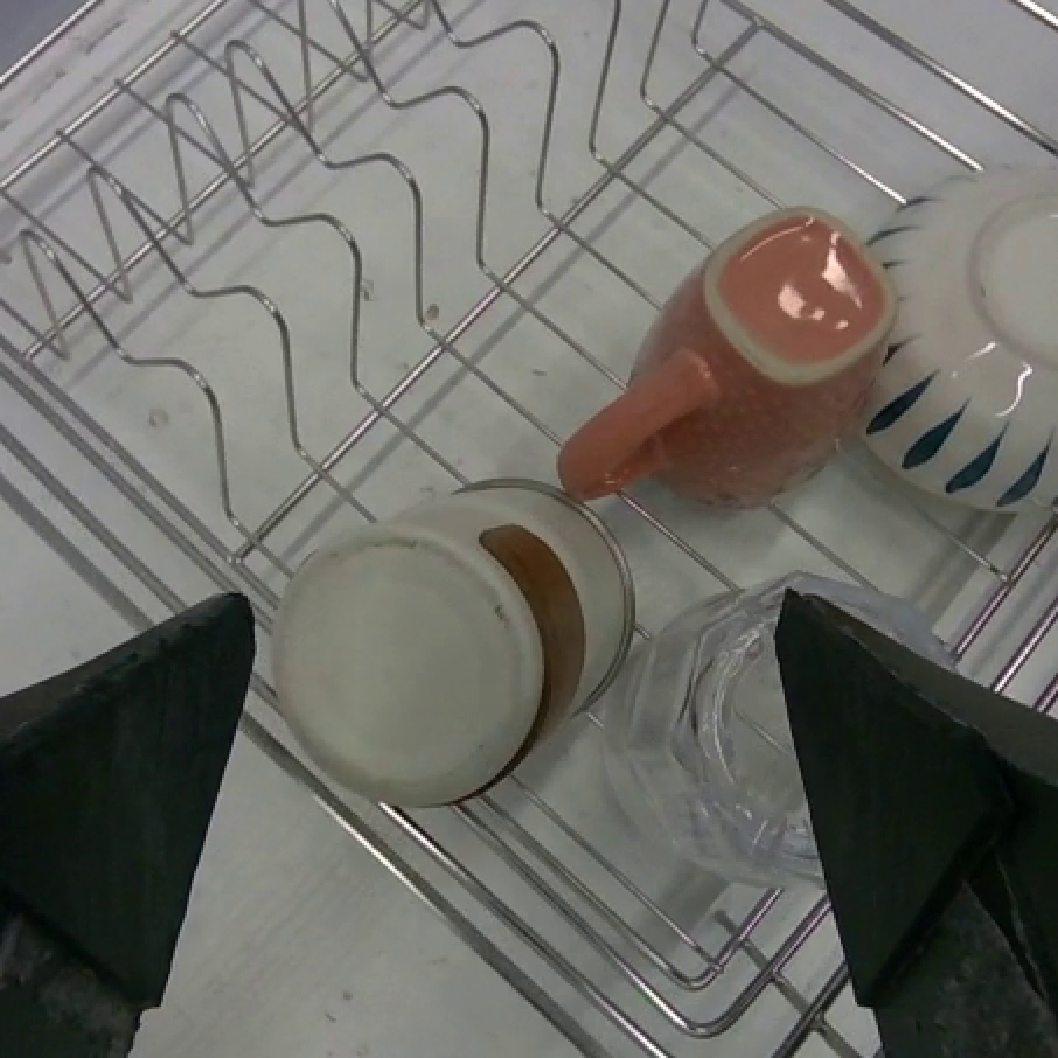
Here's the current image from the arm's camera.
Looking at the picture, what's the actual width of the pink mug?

0.060 metres

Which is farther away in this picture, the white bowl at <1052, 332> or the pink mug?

the white bowl

